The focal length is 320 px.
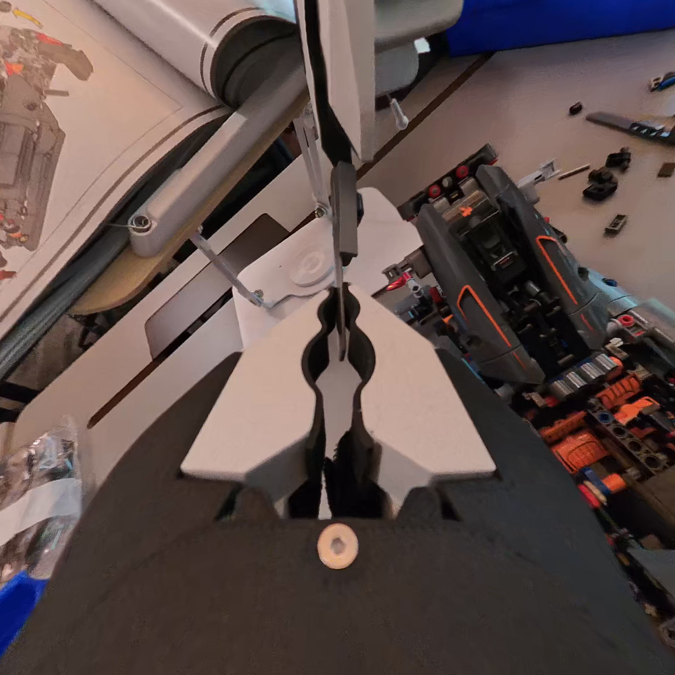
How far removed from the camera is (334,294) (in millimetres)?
125

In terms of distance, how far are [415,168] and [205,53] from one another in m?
0.276

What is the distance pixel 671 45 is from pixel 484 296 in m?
0.385

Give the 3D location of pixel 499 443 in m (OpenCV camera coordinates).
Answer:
(0.034, 0.022, 0.070)

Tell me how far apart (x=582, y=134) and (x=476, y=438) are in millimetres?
370

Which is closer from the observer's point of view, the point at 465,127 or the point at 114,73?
the point at 114,73

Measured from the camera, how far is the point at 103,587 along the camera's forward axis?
0.165ft

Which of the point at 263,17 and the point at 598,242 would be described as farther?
the point at 598,242

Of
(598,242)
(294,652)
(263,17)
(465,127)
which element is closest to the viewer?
(294,652)

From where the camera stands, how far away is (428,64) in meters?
0.469

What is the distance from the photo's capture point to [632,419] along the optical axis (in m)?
0.159

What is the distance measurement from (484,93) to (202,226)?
2.872 ft

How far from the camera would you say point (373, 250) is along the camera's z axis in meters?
0.344

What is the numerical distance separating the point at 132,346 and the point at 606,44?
701mm

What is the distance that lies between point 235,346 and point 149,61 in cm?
25.8

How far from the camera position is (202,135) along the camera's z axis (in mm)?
201

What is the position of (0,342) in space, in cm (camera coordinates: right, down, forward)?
(-18.5, 0.2, 17.9)

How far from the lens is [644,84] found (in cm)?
28.9

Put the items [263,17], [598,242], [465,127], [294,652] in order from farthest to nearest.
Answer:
[465,127], [598,242], [263,17], [294,652]

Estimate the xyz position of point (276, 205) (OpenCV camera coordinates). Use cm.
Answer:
(-9.6, -20.7, 49.2)

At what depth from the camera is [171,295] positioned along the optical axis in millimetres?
504

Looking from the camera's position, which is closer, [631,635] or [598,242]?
[631,635]

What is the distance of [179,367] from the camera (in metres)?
0.405
